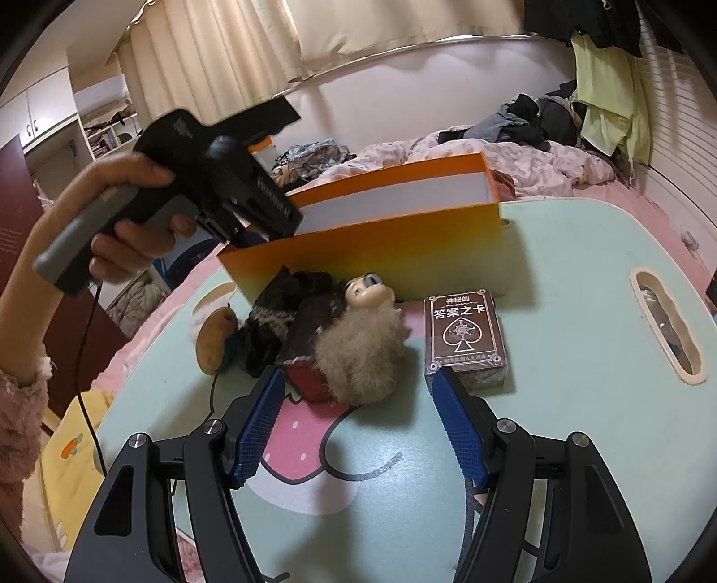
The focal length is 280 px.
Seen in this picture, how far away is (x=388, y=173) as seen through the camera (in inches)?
10.71

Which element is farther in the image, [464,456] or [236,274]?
[236,274]

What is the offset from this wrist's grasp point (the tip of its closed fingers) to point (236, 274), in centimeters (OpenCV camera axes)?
(-11.5, -5.8, 11.4)

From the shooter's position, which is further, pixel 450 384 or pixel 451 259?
pixel 451 259

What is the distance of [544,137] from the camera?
689 mm

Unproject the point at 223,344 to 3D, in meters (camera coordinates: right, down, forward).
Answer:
(-0.109, 0.039, 0.206)

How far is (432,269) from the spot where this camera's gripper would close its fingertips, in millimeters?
93

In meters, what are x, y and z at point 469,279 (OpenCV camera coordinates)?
(0.079, -0.012, 0.180)

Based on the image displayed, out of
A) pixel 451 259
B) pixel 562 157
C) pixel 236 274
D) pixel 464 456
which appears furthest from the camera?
pixel 562 157

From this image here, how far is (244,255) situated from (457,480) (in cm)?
22.3

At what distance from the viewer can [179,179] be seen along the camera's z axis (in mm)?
132

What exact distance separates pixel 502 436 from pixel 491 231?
12.4 cm

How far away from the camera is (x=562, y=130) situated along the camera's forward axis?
63.9 cm

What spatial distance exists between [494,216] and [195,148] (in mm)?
178

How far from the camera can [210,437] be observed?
0.208 feet

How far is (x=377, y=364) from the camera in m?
0.135

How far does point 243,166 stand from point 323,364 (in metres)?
0.116

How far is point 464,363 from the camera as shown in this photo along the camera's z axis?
127mm

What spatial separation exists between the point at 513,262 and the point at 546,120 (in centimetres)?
95.5

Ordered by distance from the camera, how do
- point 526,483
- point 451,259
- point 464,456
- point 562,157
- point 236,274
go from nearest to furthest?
point 526,483, point 464,456, point 451,259, point 236,274, point 562,157

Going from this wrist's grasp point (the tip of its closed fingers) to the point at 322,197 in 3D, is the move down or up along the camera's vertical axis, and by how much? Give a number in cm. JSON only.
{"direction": "up", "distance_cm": 15.2}

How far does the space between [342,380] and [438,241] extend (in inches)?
4.06

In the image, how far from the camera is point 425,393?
13.8 cm

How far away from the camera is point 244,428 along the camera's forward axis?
0.232 ft

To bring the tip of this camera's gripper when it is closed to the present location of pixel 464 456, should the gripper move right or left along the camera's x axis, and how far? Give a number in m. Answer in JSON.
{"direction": "right", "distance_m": 0.035}

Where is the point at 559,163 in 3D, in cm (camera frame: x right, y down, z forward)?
(61.4, -40.3, 58.9)

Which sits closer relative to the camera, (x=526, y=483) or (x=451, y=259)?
(x=526, y=483)
